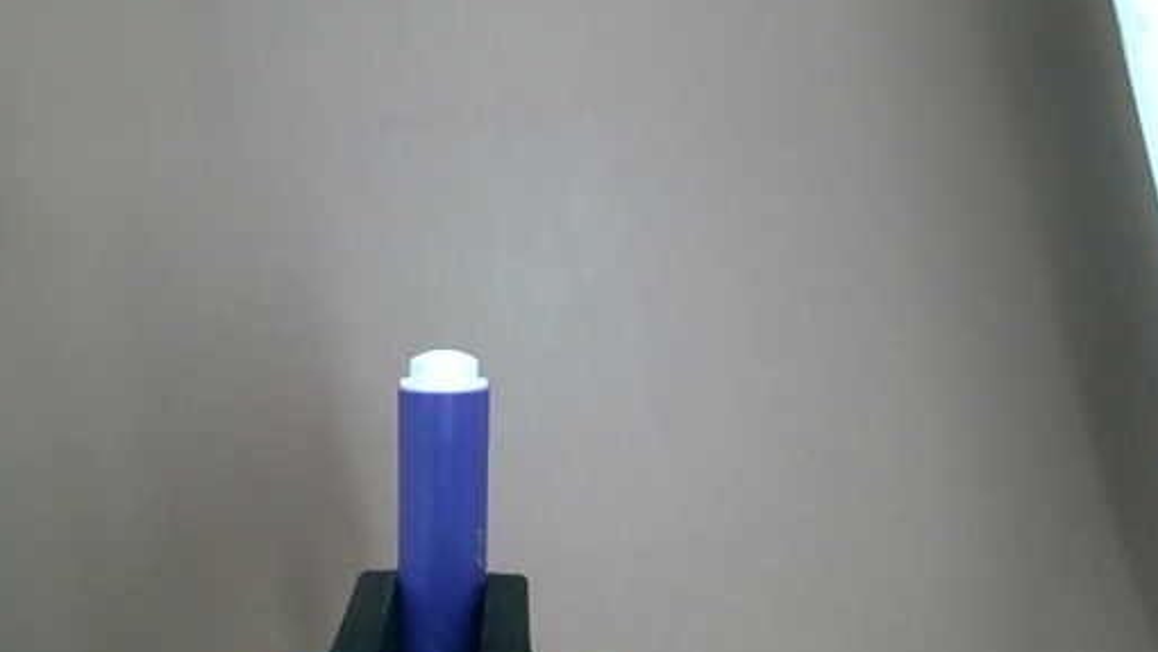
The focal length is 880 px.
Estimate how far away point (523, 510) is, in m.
0.392
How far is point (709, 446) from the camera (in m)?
0.401
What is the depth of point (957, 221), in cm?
41.7
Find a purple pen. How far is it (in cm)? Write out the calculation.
Pixel: (439, 394)
Endpoints: (401, 590), (483, 591)
Apparent size = sqrt((483 - 401)^2 + (591 - 590)^2) = 82 px
Real size: about 1.4 cm
Depth = focal length * real size / apparent size = 880 * 1.4 / 82 = 15.0 cm
